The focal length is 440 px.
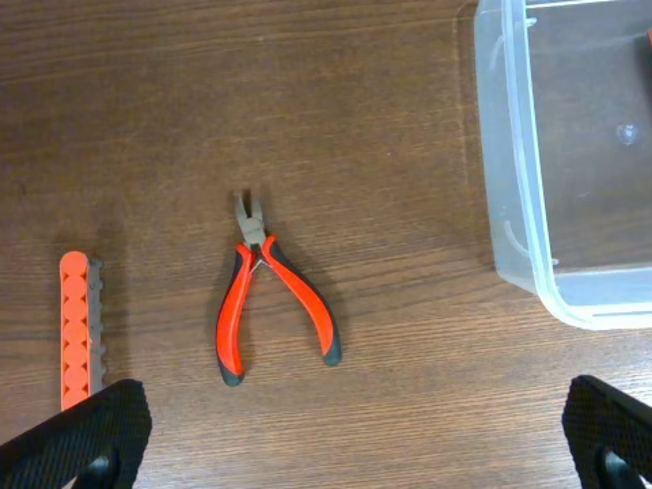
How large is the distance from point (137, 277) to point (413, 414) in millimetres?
184

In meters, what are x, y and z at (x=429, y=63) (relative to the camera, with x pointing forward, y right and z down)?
(0.260, 0.063, -0.109)

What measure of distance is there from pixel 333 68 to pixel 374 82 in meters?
0.026

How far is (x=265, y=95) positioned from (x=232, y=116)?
23mm

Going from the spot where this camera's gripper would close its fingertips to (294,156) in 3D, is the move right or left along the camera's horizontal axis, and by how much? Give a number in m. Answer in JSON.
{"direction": "left", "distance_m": 0.025}

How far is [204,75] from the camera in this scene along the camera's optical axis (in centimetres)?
27.4

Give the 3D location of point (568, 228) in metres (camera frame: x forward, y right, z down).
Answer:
(0.250, 0.144, -0.009)

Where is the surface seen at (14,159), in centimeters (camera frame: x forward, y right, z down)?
(28.5, -19.1, -5.2)

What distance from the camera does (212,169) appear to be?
27.2cm

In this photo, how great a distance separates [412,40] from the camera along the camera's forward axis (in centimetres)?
26.2

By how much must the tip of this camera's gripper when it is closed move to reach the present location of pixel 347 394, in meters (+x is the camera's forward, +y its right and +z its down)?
(0.166, 0.006, 0.055)

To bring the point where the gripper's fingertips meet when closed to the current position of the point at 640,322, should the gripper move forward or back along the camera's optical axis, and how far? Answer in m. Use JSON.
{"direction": "forward", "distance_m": 0.068}

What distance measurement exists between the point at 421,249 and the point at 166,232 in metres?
0.154

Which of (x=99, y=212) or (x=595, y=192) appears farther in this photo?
(x=99, y=212)

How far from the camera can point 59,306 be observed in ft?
0.917

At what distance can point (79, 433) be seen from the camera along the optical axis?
7.6 centimetres

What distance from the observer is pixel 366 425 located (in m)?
0.259

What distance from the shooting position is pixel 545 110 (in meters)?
0.253

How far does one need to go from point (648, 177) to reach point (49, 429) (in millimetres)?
300

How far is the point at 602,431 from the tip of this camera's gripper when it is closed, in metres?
0.048

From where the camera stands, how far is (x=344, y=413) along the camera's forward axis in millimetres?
261

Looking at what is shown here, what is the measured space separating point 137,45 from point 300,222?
14.8cm

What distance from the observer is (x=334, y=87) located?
26.6 centimetres
